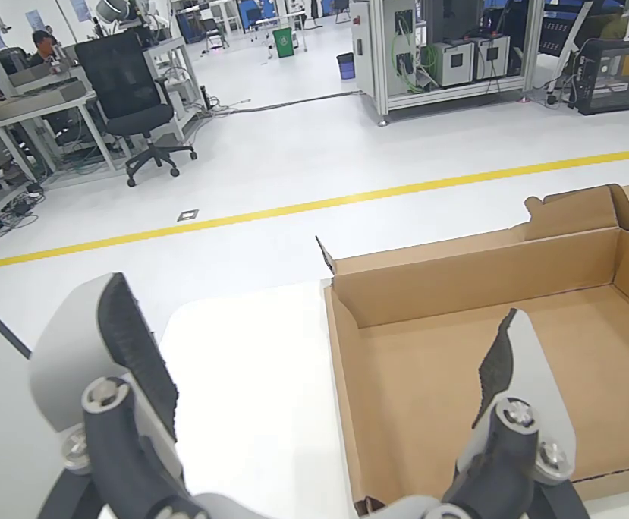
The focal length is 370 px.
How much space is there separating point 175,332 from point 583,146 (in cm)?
265.5

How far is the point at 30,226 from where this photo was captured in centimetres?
273.9

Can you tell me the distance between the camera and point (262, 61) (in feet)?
18.758

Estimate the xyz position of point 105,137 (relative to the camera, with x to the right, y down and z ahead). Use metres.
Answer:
(-1.988, -1.161, 3.490)

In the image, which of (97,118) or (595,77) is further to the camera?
(97,118)

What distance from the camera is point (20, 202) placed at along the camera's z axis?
10.047 feet

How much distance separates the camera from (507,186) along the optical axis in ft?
6.498

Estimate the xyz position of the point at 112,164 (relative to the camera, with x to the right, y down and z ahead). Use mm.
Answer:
(-1792, -846, 3246)

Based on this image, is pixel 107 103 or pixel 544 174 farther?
pixel 107 103

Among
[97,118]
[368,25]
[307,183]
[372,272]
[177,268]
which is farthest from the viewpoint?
[97,118]

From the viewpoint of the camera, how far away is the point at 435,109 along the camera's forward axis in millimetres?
3104

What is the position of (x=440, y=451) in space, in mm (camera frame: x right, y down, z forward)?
(101, 153, 275)

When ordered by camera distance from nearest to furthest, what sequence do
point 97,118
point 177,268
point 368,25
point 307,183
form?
point 177,268, point 307,183, point 368,25, point 97,118

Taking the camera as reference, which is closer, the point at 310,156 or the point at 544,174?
the point at 544,174

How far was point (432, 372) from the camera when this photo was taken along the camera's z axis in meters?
0.339

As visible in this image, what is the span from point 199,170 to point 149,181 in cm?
43.3

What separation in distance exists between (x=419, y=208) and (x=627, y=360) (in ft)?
5.606

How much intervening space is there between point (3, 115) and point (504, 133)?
4.335m

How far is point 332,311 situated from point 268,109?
405.3 cm

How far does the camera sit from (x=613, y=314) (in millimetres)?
354

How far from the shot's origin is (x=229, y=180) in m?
2.692

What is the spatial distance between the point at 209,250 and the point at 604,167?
7.292ft

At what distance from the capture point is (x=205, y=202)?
2.481 m
